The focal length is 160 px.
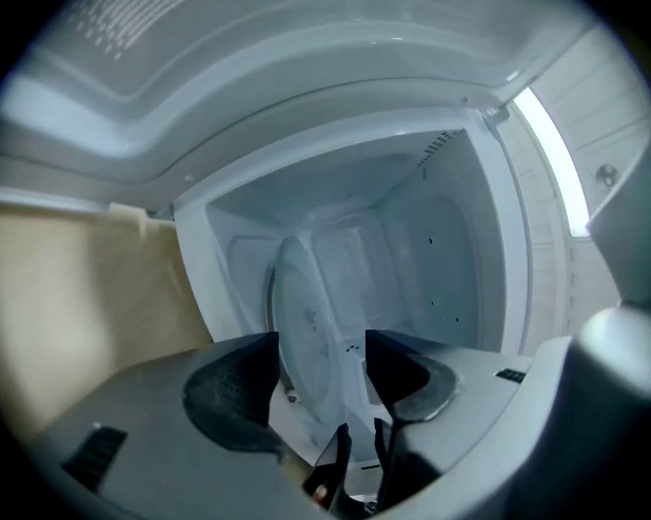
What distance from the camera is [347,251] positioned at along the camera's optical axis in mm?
350

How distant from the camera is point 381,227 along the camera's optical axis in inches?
13.14

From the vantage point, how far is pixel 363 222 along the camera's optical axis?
33.9 centimetres

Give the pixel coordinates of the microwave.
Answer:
[451,261]

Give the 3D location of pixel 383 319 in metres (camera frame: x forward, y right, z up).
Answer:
(0.348, 0.136, -0.140)

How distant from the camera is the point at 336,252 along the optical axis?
1.152ft

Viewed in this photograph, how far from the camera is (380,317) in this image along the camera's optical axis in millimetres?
349

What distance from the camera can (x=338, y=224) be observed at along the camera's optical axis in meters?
0.342

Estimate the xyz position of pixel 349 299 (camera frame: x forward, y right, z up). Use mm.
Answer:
(355, 54, -90)

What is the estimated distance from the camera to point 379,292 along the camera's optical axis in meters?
0.347

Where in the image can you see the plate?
[309,324]

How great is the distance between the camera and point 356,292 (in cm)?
35.2
